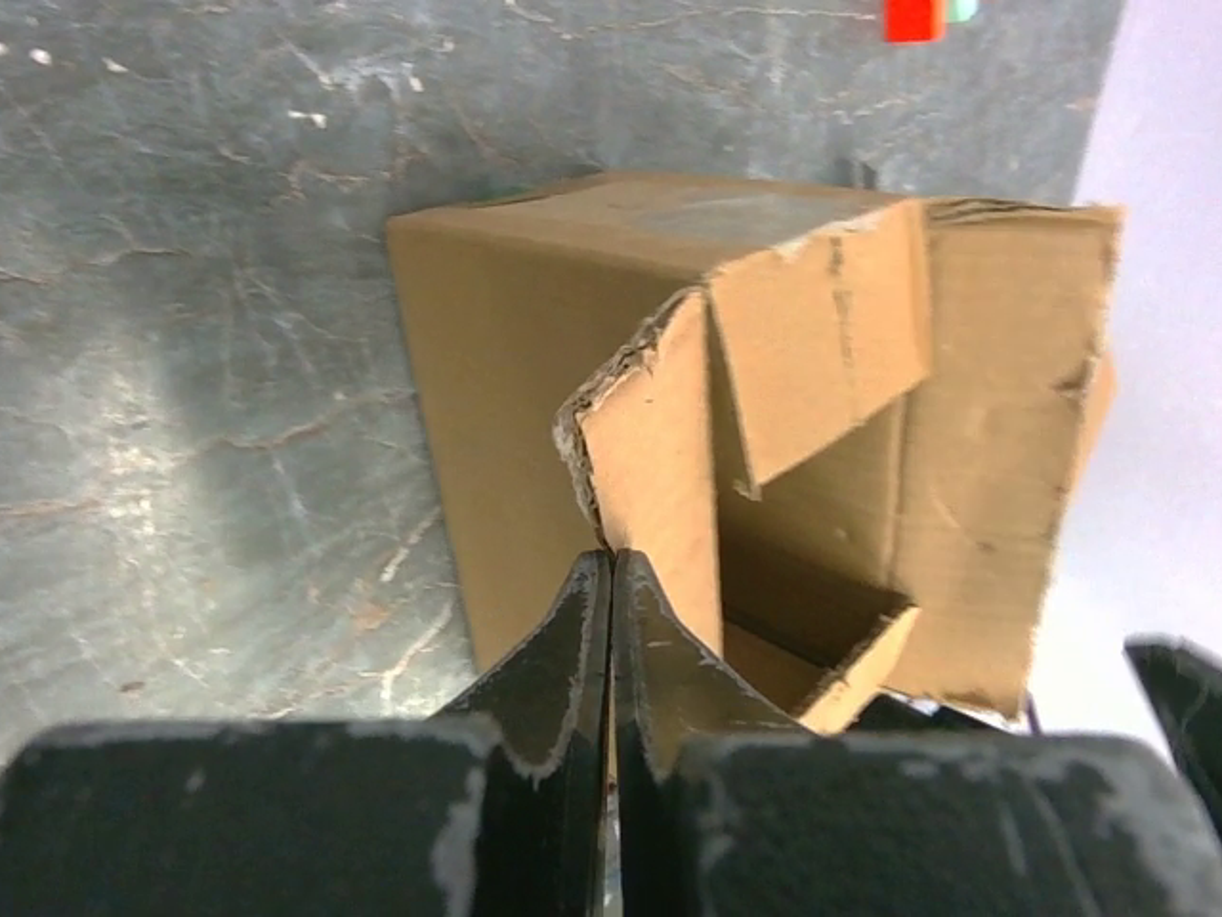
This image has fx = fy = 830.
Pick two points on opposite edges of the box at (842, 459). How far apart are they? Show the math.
True span ~ 19.2 cm
Edges: (426, 427), (1075, 477)
Apparent span = sqrt((1075 - 426)**2 + (477 - 427)**2) = 651 px
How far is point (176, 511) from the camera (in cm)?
21.6
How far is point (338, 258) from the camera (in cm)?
22.9
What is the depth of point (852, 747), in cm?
3.4
